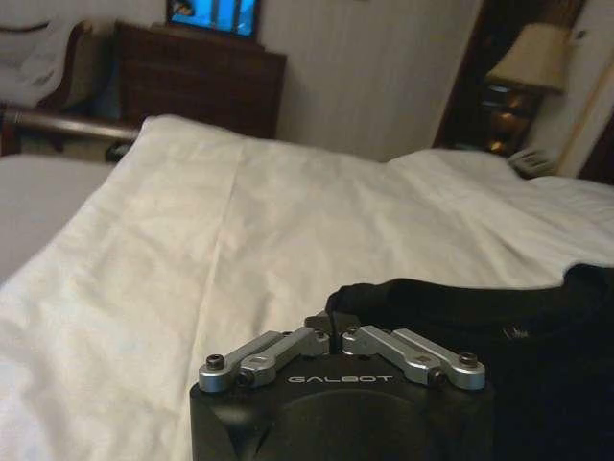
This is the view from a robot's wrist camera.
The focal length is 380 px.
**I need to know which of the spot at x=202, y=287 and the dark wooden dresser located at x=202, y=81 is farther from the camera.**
The dark wooden dresser located at x=202, y=81

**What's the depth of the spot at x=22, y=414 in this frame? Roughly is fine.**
0.4 meters

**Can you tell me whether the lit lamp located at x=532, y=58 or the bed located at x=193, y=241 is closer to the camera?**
The bed

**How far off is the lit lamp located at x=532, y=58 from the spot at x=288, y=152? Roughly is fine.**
1.6 meters

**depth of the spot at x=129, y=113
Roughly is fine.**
2.7 meters

